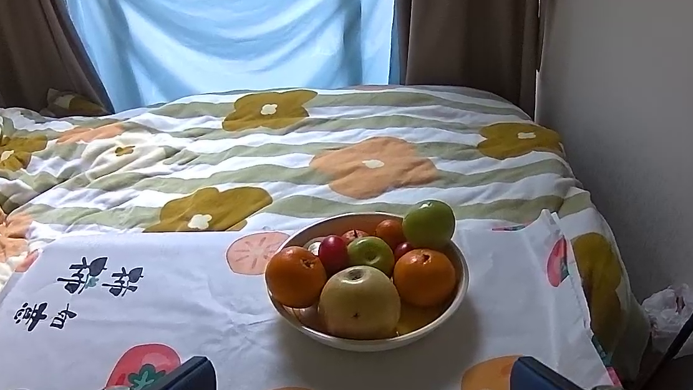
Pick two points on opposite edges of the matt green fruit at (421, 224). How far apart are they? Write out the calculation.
Actual size ≈ 5.4 cm
Edges: (402, 224), (455, 224)
Size in pixels = 455 - 402 = 53 px
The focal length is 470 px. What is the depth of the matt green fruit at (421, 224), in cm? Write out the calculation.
Depth = focal length · actual size / size in pixels = 470 · 5.4 / 53 = 47.9 cm
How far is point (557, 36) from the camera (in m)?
1.285
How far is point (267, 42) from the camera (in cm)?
163.1
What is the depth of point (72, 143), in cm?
120.1
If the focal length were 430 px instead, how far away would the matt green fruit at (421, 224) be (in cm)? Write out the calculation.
Depth = focal length · actual size / size in pixels = 430 · 5.4 / 53 = 43.8 cm
